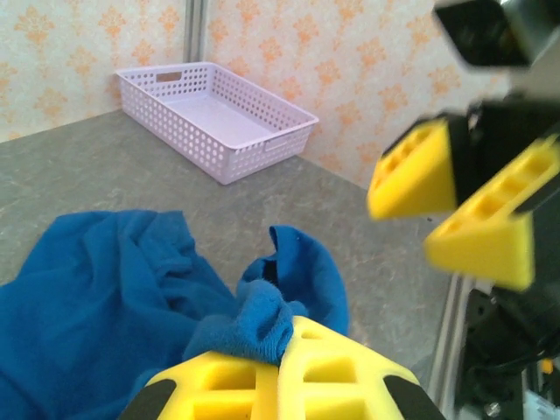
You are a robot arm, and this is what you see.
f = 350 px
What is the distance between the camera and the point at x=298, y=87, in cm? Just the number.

75

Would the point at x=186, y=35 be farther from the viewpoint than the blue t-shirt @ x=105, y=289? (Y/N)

Y.

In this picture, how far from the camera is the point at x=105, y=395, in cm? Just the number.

29

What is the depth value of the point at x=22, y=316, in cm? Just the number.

32

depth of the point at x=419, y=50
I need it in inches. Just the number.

24

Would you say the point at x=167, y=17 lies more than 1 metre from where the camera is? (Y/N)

N.

